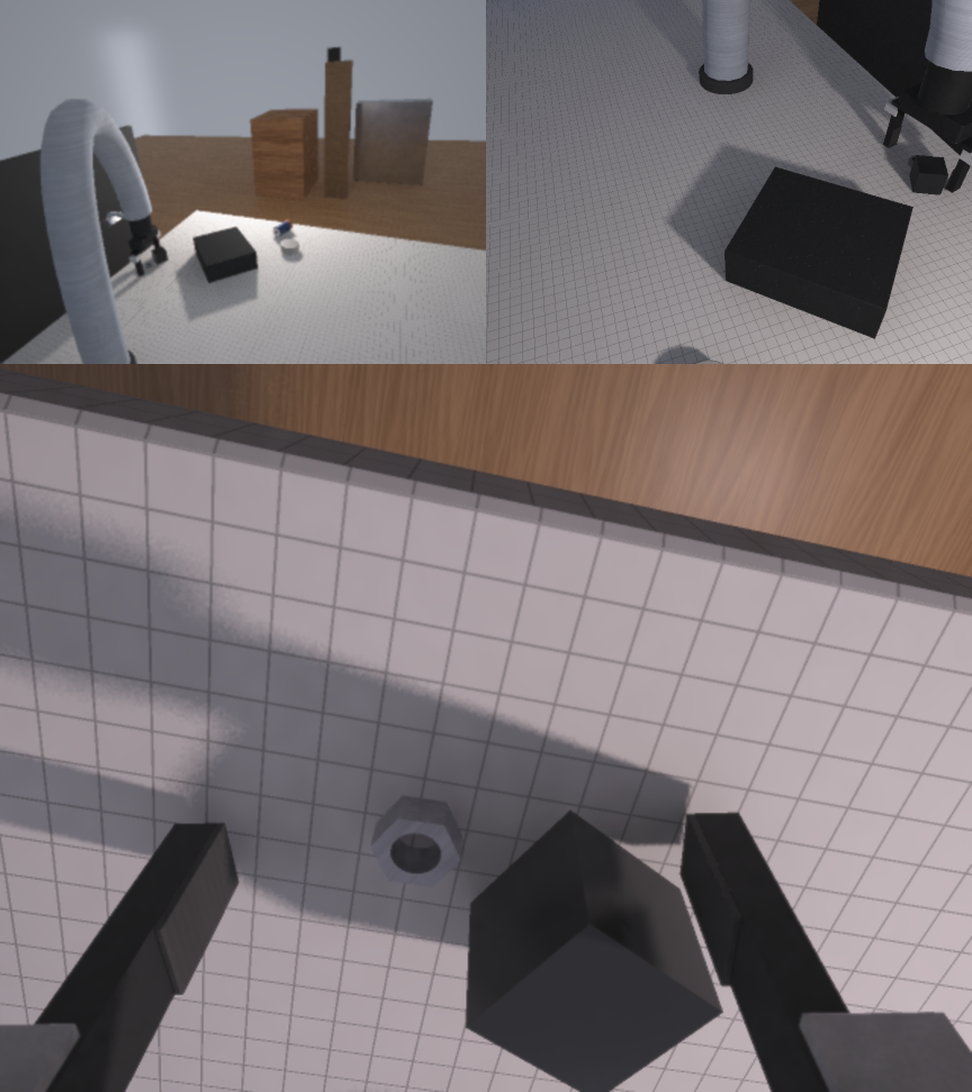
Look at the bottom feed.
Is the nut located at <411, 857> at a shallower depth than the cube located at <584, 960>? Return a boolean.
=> false
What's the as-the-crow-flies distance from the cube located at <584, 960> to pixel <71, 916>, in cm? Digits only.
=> 12.0
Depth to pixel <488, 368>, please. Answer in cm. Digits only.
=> 76.3
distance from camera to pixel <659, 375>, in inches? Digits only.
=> 30.1
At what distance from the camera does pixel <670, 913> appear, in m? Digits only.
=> 0.144
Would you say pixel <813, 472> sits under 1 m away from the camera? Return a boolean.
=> true
